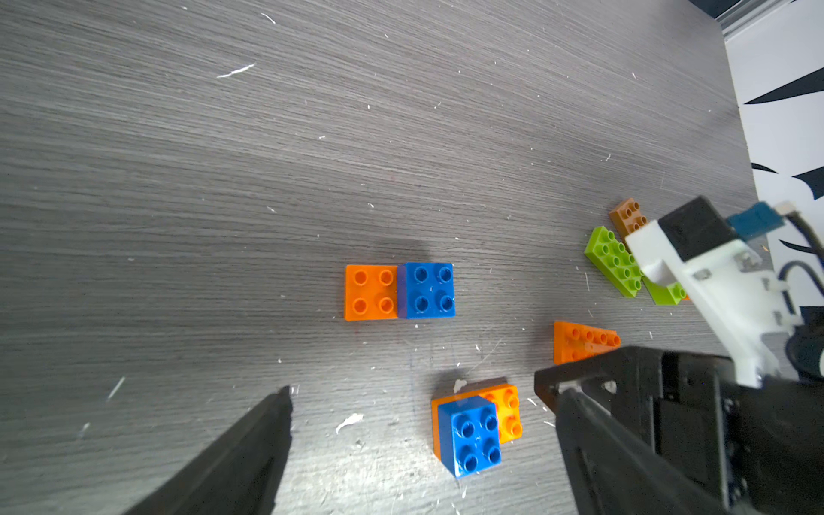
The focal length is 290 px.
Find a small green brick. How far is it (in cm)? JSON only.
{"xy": [607, 254], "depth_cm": 27.1}
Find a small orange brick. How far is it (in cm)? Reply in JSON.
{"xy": [370, 281], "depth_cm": 18.2}
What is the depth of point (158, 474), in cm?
13.7
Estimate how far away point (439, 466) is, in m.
0.188
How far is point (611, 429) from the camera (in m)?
0.073
